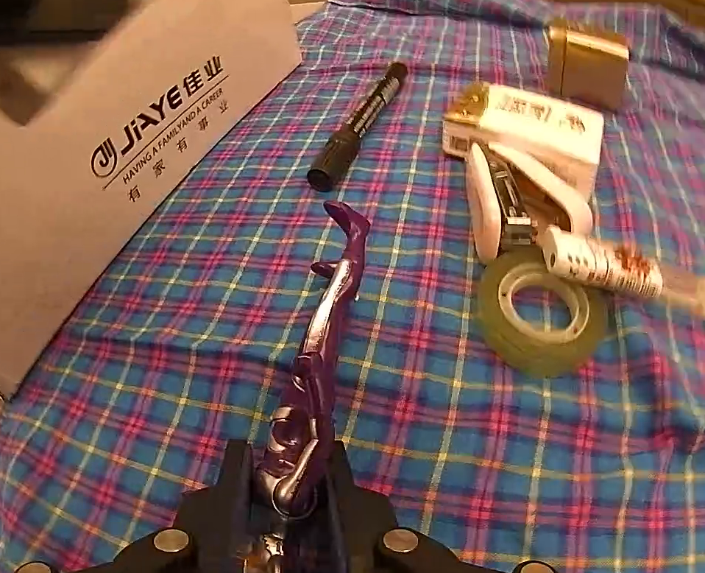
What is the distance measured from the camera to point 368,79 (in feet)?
0.95

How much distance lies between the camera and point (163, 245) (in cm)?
20.1

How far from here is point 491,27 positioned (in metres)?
0.35

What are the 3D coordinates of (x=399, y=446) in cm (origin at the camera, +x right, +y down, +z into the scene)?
(1.5, 4.7, 12.8)

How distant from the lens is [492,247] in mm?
158

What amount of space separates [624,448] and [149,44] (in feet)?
0.83

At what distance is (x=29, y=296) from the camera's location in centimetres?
15.3

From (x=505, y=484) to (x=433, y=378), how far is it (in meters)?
0.04

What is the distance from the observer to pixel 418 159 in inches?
8.62

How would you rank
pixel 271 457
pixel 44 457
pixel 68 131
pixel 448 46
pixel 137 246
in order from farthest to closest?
pixel 448 46, pixel 137 246, pixel 68 131, pixel 44 457, pixel 271 457

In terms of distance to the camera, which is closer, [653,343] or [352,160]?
[653,343]

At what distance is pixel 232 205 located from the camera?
0.698ft

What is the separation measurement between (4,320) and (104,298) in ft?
0.16

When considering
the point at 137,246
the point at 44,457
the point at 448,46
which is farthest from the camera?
the point at 448,46

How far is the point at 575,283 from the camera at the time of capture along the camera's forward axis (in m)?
0.15

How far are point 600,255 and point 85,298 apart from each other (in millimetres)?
215

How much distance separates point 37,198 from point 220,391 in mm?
108

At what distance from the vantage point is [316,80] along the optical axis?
0.30 m

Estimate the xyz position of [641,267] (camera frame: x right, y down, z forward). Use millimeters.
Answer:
(107, -10, 143)

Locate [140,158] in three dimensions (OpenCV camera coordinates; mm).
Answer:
(-100, -65, 197)

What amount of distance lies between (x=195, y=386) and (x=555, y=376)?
0.12 metres

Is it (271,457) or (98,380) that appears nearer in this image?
(271,457)

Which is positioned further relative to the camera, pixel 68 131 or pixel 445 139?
pixel 445 139
